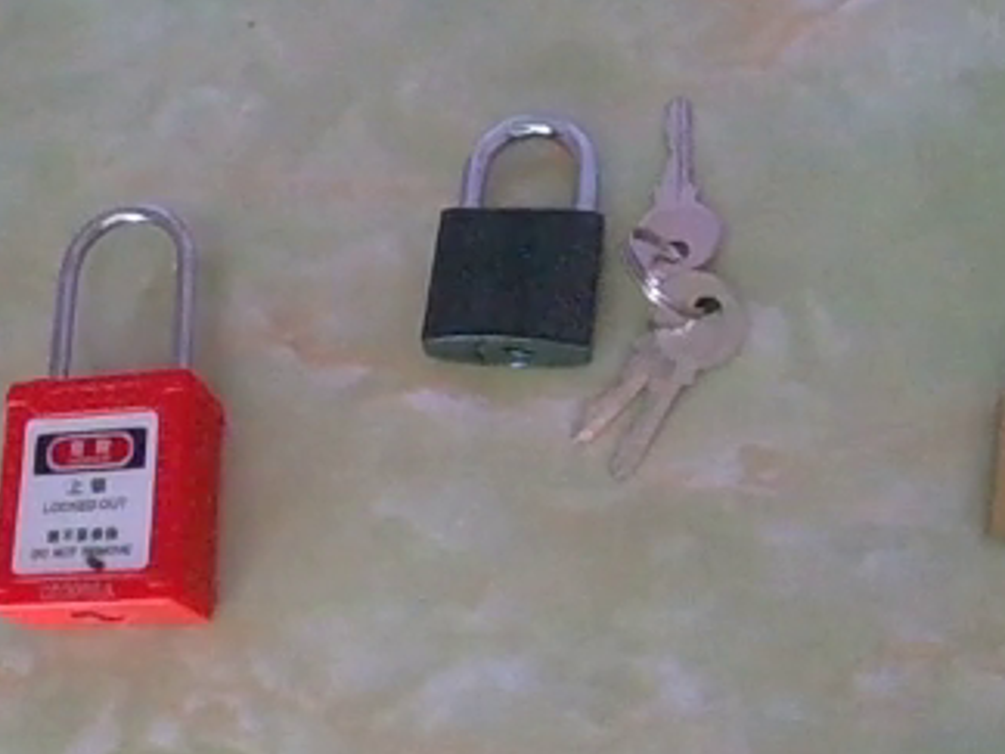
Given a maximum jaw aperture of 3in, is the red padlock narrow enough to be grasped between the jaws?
Yes.
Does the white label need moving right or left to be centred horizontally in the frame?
right
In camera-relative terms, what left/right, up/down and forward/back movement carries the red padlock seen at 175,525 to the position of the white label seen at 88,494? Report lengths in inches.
left: 0.7, then up: 0.2, then forward: 0.2
